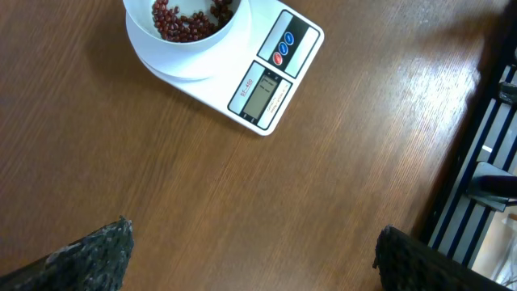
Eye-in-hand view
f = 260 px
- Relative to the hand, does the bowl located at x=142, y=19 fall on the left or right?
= left
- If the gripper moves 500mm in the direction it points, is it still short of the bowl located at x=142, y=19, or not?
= nope
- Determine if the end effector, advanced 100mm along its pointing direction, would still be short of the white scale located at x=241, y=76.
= yep
